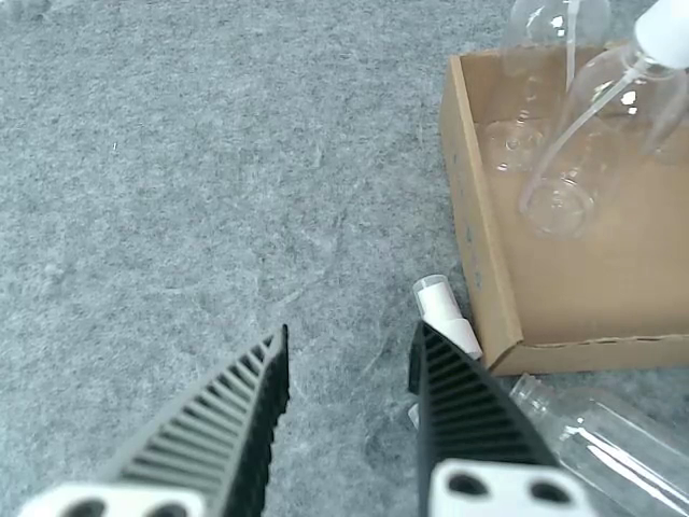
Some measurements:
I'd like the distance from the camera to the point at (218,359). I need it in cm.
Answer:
~23.6 centimetres.
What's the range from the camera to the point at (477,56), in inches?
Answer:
~9.7 inches.
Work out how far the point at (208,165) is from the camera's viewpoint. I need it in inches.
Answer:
~11.5 inches.
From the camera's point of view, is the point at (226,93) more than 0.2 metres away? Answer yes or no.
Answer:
Yes.
